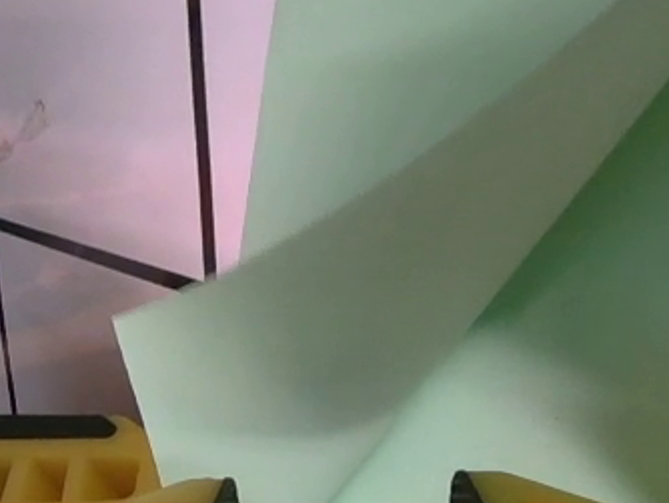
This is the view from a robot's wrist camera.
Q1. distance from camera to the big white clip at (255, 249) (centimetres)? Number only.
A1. No big white clip in view

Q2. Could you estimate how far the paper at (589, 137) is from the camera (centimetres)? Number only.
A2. 9.3

